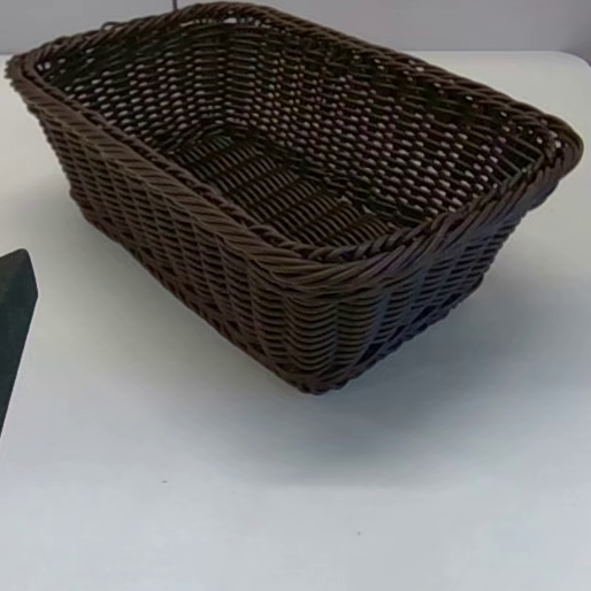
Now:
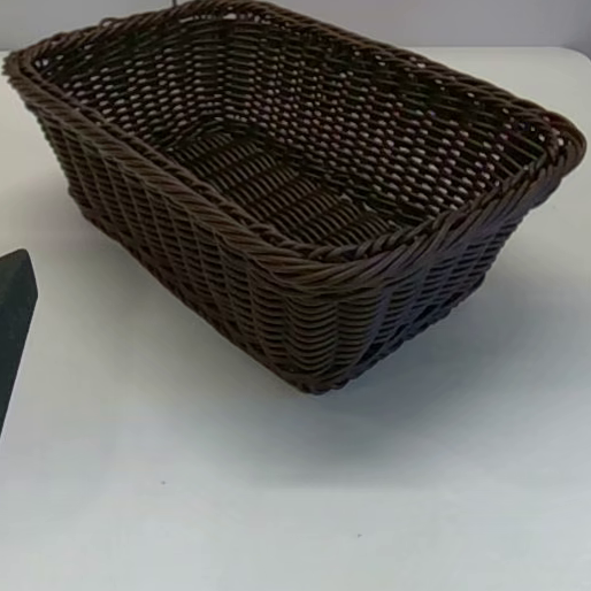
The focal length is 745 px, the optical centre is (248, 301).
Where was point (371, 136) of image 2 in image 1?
[371, 139]
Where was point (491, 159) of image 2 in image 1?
[489, 161]
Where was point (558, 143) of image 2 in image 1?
[555, 145]
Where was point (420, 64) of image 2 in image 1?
[418, 68]
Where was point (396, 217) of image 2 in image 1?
[395, 219]
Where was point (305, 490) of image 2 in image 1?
[305, 489]
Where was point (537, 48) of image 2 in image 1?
[535, 52]
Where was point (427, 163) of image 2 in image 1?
[426, 166]
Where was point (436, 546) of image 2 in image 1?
[435, 545]
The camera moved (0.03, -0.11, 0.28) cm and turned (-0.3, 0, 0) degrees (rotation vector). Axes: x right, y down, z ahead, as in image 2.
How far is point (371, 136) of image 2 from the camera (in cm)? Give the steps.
In image 1: (371, 139)
Lens distortion: small
Corrected for the turn = (371, 139) rotated by (0.3, 0, 0) degrees = (371, 135)
Disparity in y = 135 - 136 = -1 px, too small to triangulate
Depth by eye ≈ 45.0 cm
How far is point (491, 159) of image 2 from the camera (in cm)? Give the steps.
In image 1: (489, 161)
Lens distortion: small
Corrected for the turn = (489, 161) rotated by (0.3, 0, 0) degrees = (489, 157)
Disparity in x = 489 - 491 = -2 px, too small to triangulate
Depth by eye ≈ 39.0 cm
